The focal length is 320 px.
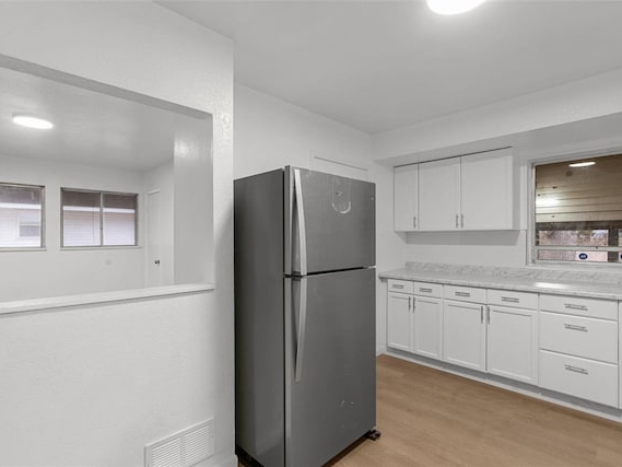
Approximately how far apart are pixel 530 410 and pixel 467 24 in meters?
2.79

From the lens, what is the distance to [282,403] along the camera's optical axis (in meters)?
1.72

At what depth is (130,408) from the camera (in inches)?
60.7

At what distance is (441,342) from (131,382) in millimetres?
2809

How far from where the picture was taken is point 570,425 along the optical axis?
2.32 metres

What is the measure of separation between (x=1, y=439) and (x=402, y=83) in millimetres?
3012

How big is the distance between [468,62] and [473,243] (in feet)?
6.81

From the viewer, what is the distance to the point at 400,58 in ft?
7.03

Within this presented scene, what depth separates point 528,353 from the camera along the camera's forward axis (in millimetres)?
2746

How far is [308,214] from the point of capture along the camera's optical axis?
1783 millimetres

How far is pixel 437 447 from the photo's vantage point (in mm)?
2063

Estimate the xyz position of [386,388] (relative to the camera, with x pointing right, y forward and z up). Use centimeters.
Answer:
(68, 290, -140)

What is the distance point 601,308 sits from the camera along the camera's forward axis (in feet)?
7.92

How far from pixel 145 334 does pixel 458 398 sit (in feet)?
8.24

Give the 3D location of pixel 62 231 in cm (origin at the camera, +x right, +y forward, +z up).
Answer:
(-395, 509, 3)

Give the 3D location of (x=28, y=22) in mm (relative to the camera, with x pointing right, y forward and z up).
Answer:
(-1128, 1277, 844)

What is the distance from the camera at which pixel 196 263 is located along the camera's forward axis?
197 cm

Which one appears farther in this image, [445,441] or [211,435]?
[445,441]

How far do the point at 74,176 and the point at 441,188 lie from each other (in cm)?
547

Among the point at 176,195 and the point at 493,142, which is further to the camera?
the point at 493,142

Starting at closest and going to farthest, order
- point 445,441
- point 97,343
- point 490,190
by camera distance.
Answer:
point 97,343, point 445,441, point 490,190

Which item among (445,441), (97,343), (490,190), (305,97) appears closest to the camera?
(97,343)

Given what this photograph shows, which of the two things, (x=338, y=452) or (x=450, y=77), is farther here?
(x=450, y=77)
